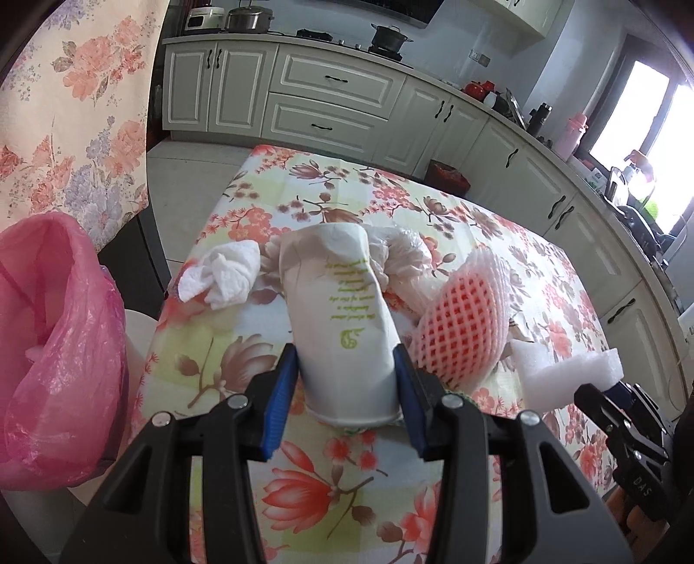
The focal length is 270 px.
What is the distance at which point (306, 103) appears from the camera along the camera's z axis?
51.07 inches

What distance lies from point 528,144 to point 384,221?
4.056ft

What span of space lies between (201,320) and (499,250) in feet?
1.496

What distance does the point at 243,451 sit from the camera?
62 millimetres

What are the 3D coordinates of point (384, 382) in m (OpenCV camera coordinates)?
(0.015, 0.038, 0.101)

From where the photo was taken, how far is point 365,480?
162mm

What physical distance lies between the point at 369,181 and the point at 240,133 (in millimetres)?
1484

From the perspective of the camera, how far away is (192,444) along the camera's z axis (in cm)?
6.1

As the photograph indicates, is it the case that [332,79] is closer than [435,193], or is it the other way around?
[435,193]

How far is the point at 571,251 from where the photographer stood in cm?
73.8

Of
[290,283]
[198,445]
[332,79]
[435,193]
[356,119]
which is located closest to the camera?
[198,445]

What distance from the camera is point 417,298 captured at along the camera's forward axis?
253 mm

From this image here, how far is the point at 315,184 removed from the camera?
0.362 metres

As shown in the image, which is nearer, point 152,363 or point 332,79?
point 152,363

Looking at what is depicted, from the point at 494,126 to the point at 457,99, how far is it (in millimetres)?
277

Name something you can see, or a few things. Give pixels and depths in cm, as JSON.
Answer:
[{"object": "cup", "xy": [343, 312], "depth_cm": 10.9}]

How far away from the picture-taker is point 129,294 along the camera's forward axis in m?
0.540

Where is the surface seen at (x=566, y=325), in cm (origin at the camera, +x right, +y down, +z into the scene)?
(40.2, 7.2, 36.0)
